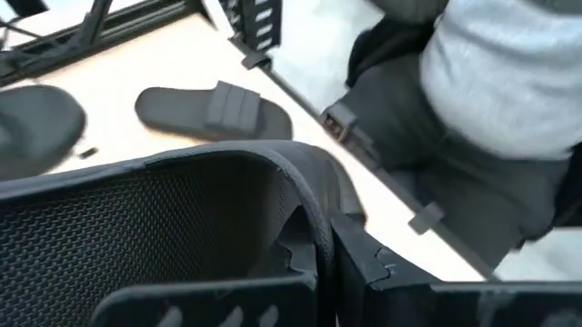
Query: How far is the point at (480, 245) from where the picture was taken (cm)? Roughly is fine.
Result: The point at (480, 245) sits about 65 centimeters away.
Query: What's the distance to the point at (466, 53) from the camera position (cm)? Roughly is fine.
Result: Roughly 64 centimeters.
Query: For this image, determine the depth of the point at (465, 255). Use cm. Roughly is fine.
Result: It's 41 centimeters away.
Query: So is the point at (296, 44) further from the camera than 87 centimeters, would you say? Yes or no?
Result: yes
